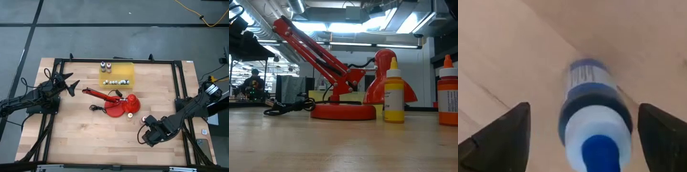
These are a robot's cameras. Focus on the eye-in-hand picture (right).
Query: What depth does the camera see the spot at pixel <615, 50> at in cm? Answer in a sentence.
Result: It's 19.1 cm away.
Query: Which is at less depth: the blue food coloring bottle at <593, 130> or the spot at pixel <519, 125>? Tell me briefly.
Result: the spot at pixel <519, 125>
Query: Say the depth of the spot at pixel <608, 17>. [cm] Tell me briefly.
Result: About 18.4 cm from the camera.
